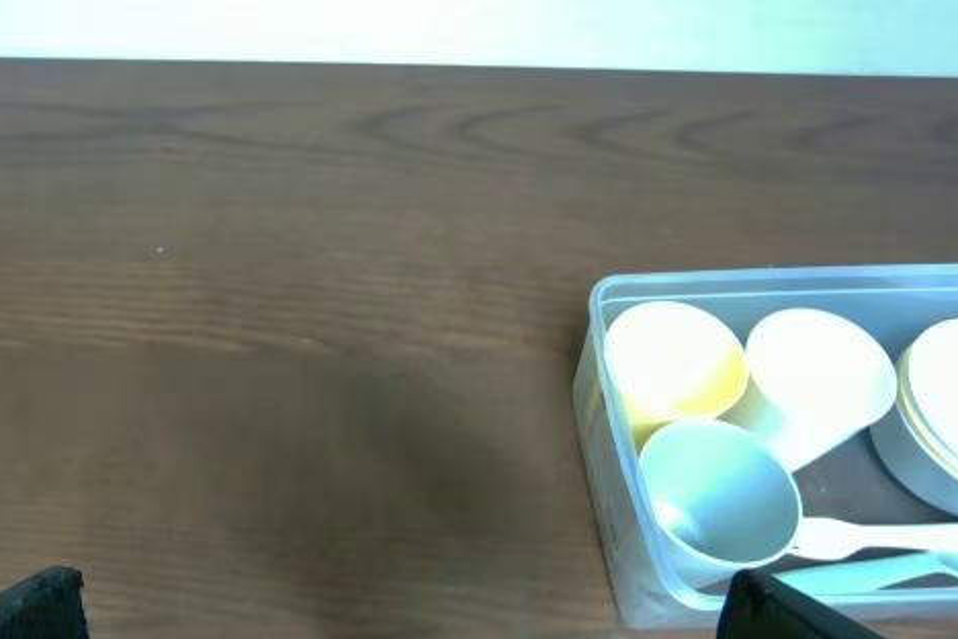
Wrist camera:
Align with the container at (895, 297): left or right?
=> Right
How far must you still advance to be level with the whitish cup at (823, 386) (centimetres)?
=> ~23.9 cm
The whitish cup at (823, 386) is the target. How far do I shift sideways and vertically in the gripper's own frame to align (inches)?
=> Right by 8.9 in and down by 3.5 in
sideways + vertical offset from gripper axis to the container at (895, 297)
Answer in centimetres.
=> Right by 30.3 cm and down by 6.4 cm
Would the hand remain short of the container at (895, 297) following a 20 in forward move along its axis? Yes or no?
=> No
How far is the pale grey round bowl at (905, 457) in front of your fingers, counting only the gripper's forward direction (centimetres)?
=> ~25.2 cm
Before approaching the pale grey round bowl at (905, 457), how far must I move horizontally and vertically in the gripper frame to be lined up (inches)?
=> Right by 11.7 in and down by 5.6 in
